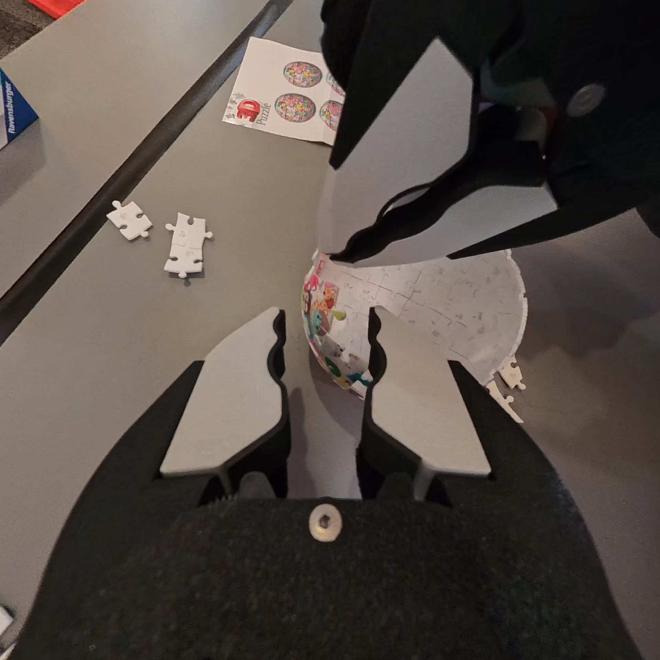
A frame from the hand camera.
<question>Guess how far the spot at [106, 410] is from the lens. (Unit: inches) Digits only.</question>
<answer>7.6</answer>
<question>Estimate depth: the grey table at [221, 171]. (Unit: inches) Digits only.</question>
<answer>10.6</answer>
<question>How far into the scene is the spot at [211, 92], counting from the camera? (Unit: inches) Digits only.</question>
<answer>11.8</answer>
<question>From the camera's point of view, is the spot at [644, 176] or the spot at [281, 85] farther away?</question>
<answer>spot at [281, 85]</answer>
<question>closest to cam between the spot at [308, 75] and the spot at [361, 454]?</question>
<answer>spot at [361, 454]</answer>
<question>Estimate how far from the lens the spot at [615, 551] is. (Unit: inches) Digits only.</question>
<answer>8.6</answer>
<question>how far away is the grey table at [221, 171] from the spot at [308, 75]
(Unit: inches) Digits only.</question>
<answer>7.2</answer>
